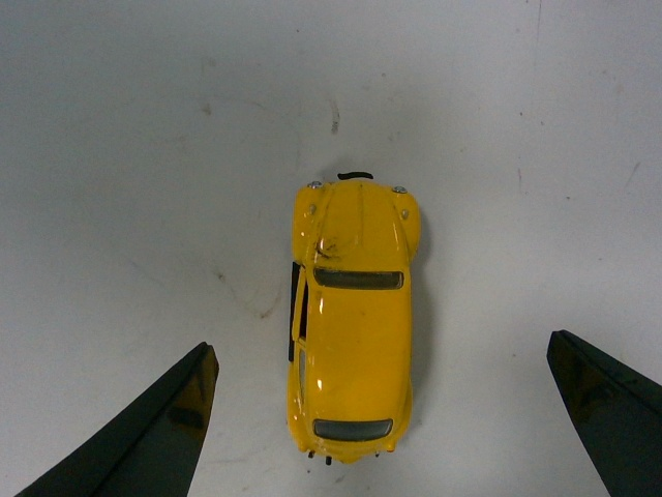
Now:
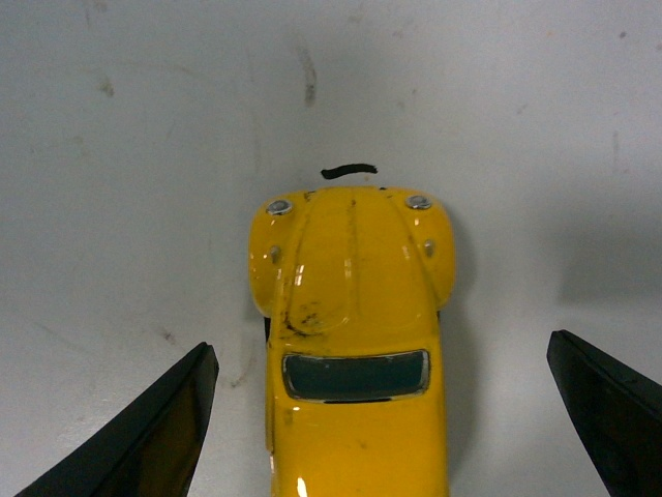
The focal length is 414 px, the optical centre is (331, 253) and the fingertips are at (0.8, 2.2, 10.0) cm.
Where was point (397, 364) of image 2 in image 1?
[384, 276]
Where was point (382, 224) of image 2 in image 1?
[378, 196]
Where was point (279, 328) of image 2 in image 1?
[312, 253]
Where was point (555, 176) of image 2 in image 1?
[484, 192]
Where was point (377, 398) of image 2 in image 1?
[371, 288]
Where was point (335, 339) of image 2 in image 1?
[346, 260]
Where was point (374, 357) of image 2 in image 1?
[370, 273]
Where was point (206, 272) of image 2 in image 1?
[254, 234]
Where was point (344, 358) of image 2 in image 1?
[351, 272]
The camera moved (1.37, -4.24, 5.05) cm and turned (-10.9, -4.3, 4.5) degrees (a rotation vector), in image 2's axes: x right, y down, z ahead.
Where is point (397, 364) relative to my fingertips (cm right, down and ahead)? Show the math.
Match in image 1: (384, 276)
Lens distortion: small
Without the rotation = (384, 276) rotated by (10.9, 4.3, -4.5) degrees = (415, 191)
Shift in y = 191 − 364 = -173 px
Pixels from centre = 191 − 253 = -62 px
Depth = (focal length × move down − pixels from centre × move ahead) / shift = (414 × (-4.24) − (-62) × 5.05) / (-173) = (-1755.36 − (-313.1)) / (-173) = -1442.26 / (-173) = 8.3 cm
Right of the camera = (x − centre x) × depth / focal length = (397 − 331) × 8.3 / 414 = 1.3 cm
Down from the camera = (y − centre y) × depth / focal length = (364 − 253) × 8.3 / 414 = 2.2 cm
Offset = (right, down, depth) − fingertips = (1.3, 2.2, 8.3) − (0.8, 2.2, 10.0) = (0.5, 0.0, -1.7) cm
Would closing now pinch that exact spot? yes
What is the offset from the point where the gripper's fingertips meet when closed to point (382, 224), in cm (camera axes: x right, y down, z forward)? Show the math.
Match in image 1: (378, 196)
Lens distortion: small
Without the rotation = (378, 196) rotated by (10.9, 4.3, -4.5) degrees = (405, 106)
Shift in y = 106 − 224 = -118 px
Pixels from centre = 106 − 253 = -147 px
Depth = (focal length × move down − pixels from centre × move ahead) / shift = (414 × (-4.24) − (-147) × 5.05) / (-118) = (-1755.36 − (-742.35)) / (-118) = -1013.01 / (-118) = 8.6 cm
Right of the camera = (x − centre x) × depth / focal length = (382 − 331) × 8.6 / 414 = 1.1 cm
Down from the camera = (y − centre y) × depth / focal length = (224 − 253) × 8.6 / 414 = -0.6 cm
Offset = (right, down, depth) − fingertips = (1.1, -0.6, 8.6) − (0.8, 2.2, 10.0) = (0.3, -2.8, -1.4) cm
Would closing now pinch that exact spot? no
